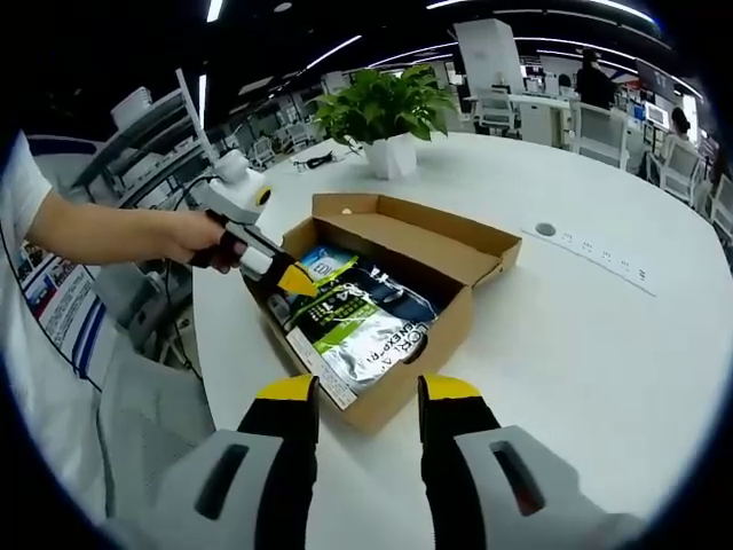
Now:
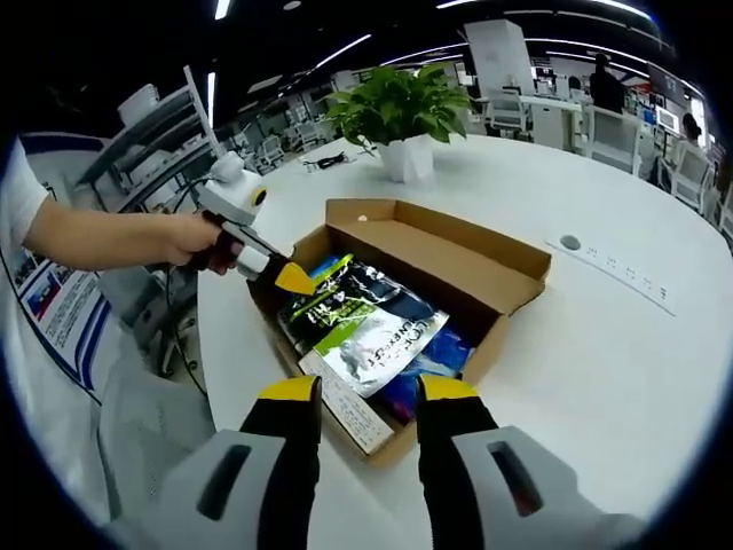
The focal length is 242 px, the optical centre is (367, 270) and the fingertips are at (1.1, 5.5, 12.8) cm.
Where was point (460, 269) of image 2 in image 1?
[433, 252]
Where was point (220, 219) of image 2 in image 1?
[224, 219]
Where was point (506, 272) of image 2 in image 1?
[478, 255]
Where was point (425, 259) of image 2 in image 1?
[401, 244]
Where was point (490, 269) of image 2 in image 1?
[462, 252]
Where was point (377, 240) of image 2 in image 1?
[360, 229]
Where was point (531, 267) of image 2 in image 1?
[500, 249]
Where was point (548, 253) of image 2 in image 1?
[517, 237]
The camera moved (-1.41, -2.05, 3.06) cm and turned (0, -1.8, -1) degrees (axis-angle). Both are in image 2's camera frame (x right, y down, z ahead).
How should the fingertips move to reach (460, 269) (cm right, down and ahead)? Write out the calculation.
In image 1: (433, 252)
Lens distortion: too large to triangulate
Estimated depth ≈ 25.6 cm
Right of the camera ≈ 10.4 cm
Down from the camera ≈ -0.1 cm
Offset = (right, down, depth) - fingertips = (10.4, -0.1, 25.6) - (1.1, 5.5, 12.8) = (9.3, -5.6, 12.8) cm
Would the fingertips close on that exact spot? no
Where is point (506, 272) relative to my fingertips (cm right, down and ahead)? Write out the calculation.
In image 1: (478, 255)
Lens distortion: too large to triangulate
Estimated depth ≈ 27.3 cm
Right of the camera ≈ 17.8 cm
Down from the camera ≈ 0.2 cm
Offset = (right, down, depth) - fingertips = (17.8, 0.2, 27.3) - (1.1, 5.5, 12.8) = (16.7, -5.3, 14.5) cm
Would the fingertips close on that exact spot? no
